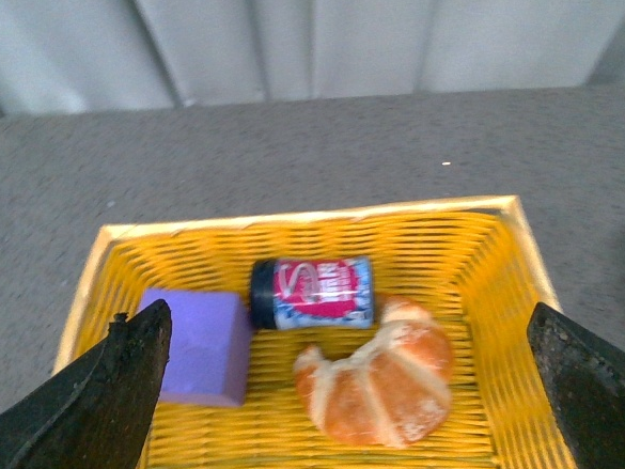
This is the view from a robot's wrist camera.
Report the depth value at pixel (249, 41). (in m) ~0.352 m
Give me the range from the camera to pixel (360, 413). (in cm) ~23.6 cm
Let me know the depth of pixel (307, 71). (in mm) ~389 mm
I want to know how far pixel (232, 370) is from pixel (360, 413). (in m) ~0.077 m
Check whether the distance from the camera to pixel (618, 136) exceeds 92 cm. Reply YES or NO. NO
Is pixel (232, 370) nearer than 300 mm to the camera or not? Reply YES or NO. YES
